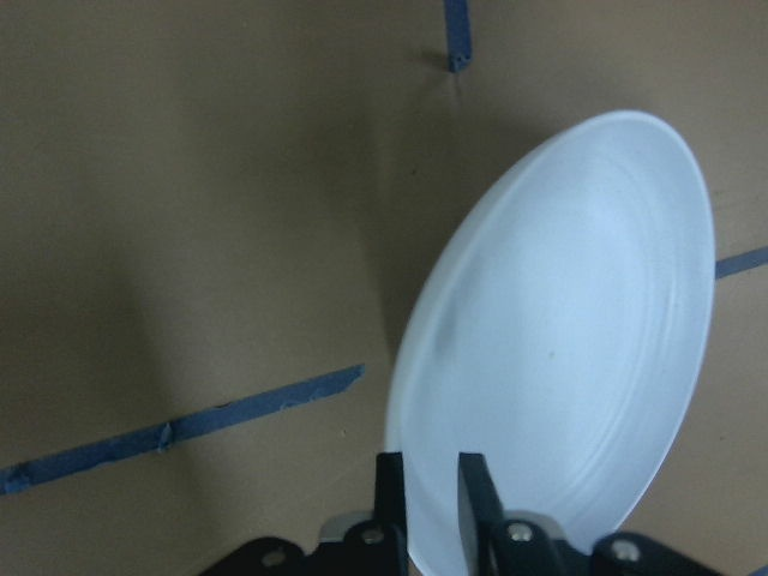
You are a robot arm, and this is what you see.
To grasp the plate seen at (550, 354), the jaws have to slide right.
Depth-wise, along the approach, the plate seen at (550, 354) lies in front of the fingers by 3.4 in.
